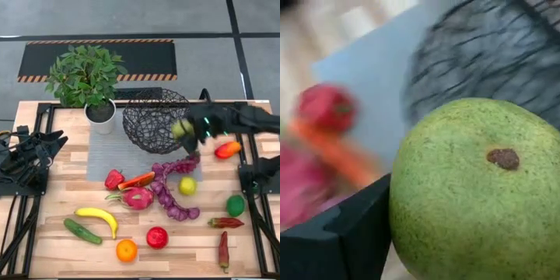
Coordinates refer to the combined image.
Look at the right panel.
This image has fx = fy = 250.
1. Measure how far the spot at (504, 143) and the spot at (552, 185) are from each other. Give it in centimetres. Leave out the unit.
2.1
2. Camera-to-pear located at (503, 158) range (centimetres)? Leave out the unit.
8.1
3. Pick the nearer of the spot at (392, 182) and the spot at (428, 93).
spot at (392, 182)
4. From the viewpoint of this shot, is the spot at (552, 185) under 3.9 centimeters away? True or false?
false
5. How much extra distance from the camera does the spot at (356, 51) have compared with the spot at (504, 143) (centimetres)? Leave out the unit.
42.1
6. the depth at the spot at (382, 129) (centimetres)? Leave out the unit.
41.8
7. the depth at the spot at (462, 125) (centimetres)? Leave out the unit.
9.0
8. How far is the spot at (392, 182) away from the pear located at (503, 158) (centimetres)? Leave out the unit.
4.1
